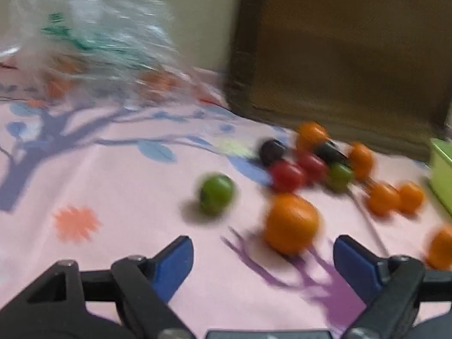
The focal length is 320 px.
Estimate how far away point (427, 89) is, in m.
0.468
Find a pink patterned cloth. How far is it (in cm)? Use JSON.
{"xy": [25, 184], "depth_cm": 17.8}
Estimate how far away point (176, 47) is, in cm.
41.4
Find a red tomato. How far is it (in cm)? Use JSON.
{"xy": [287, 177], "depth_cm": 25.6}
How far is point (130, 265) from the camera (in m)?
0.091
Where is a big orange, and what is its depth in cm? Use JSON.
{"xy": [292, 221], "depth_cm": 19.6}
